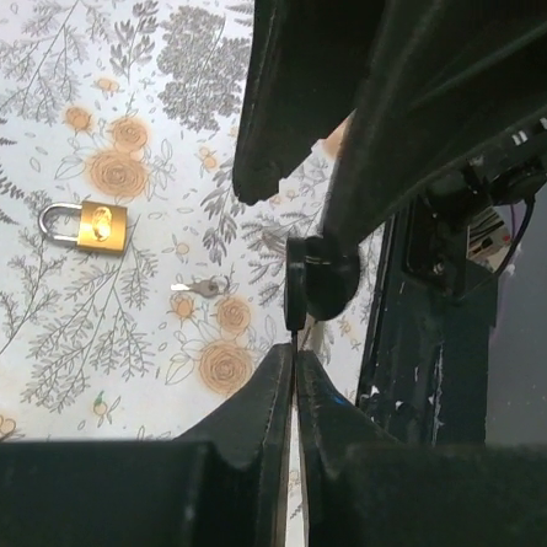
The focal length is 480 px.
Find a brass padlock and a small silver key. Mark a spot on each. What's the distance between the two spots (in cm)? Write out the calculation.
Brass padlock: pixel (102, 221), depth ≈ 34.1 cm
Small silver key: pixel (205, 288), depth ≈ 36.7 cm
Offset across the image ≈ 8.3 cm
Depth offset = 36.7 − 34.1 = 2.6 cm
Straight-line distance = √(offset across the image² + depth offset²) = √(8.3² + 2.6²) = 8.7 cm
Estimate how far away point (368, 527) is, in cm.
3.1
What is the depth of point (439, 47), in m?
0.10
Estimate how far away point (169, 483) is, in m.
0.03
